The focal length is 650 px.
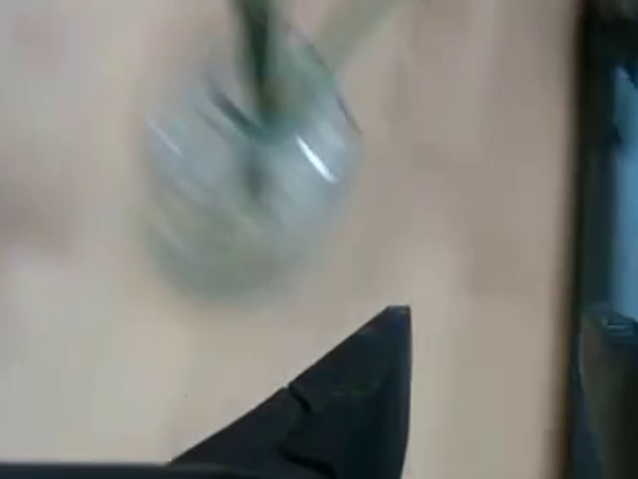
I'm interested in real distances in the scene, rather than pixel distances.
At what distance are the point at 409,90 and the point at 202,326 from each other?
14.6cm

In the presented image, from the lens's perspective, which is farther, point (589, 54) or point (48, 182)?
point (589, 54)

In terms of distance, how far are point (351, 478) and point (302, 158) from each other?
0.720 ft

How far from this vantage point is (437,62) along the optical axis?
1.035ft

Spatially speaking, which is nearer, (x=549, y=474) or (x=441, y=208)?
(x=549, y=474)

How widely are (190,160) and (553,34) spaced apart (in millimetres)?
215

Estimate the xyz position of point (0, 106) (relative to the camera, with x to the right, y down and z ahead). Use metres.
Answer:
(-0.115, -0.049, 0.254)

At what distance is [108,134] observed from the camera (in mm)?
260

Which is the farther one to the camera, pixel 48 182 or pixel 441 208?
pixel 441 208

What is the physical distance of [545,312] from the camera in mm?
285

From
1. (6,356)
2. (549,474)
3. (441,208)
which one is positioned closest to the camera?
(6,356)

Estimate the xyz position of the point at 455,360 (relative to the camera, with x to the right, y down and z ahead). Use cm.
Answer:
(5.8, 5.0, 26.5)

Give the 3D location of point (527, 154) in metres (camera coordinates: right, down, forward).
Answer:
(0.105, -0.043, 0.312)

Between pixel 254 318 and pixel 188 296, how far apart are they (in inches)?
0.99

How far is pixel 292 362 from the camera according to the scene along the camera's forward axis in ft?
0.816

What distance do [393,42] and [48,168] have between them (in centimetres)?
16.3

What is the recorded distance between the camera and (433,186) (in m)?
0.291

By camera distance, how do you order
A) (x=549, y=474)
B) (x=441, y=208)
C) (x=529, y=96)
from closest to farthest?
(x=549, y=474)
(x=441, y=208)
(x=529, y=96)

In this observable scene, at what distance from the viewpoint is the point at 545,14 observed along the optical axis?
1.141 ft

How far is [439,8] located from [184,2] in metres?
0.128

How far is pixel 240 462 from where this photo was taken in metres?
0.059

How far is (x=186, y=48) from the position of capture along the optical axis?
282 mm

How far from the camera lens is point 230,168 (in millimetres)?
268
